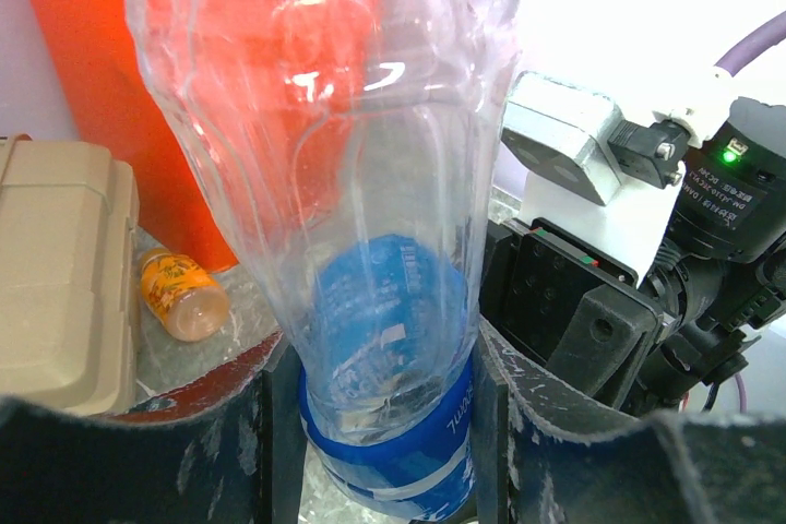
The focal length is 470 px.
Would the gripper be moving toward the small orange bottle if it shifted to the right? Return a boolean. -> False
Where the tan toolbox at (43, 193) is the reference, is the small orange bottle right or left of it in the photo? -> Right.
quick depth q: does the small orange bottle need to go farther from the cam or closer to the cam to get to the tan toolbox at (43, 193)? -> Closer.
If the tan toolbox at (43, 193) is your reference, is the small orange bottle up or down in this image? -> Down.
